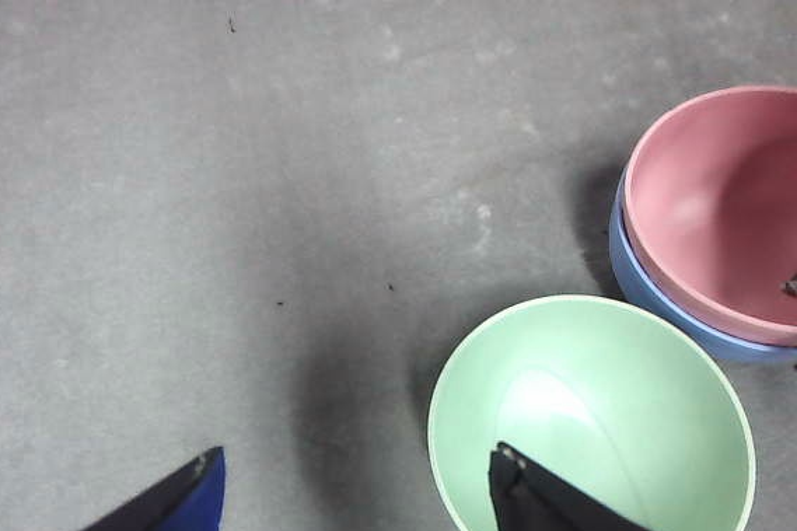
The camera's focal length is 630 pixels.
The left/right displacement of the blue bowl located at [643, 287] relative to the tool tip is 15 centimetres to the right.
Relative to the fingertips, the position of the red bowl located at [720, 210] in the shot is higher.
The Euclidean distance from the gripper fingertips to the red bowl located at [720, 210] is 37 centimetres.
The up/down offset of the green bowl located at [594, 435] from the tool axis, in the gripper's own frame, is 11 centimetres down.
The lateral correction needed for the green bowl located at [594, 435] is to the right.
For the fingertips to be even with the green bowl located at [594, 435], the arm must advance 21 centimetres.
